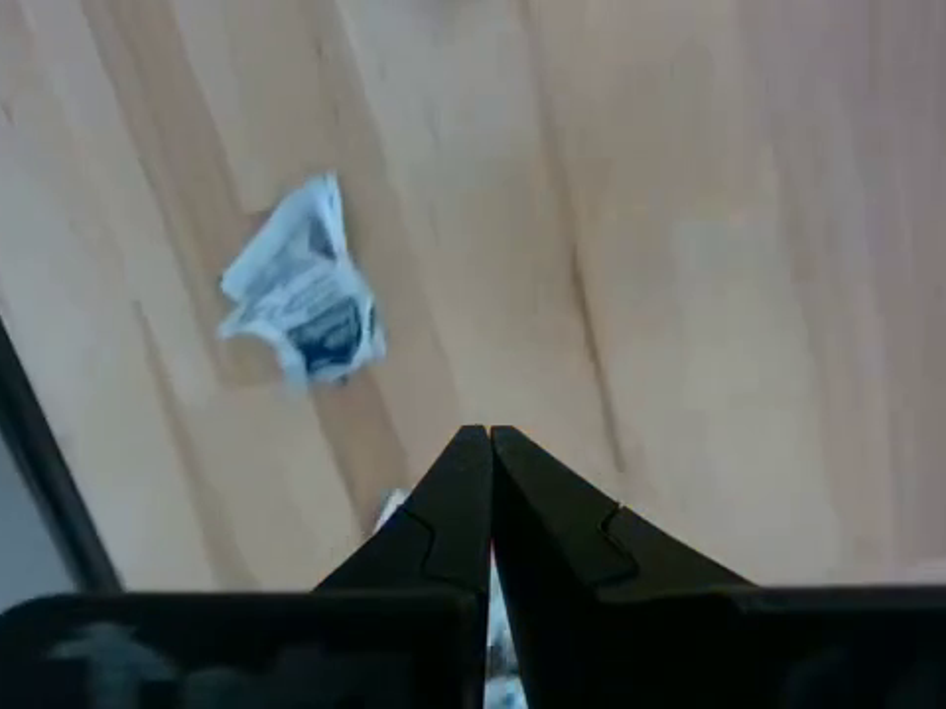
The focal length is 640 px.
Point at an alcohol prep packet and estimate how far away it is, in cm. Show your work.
Location: (296, 288)
Edge pixels: (266, 220), (317, 380)
Size in pixels = sqrt((317 - 266)**2 + (380 - 220)**2) = 168 px
Physical size ~ 4.6 cm
Depth = focal length * physical size / size in pixels = 640 * 4.6 / 168 = 17.5 cm
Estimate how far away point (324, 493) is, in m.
0.200
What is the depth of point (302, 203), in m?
0.171
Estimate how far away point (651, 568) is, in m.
0.061
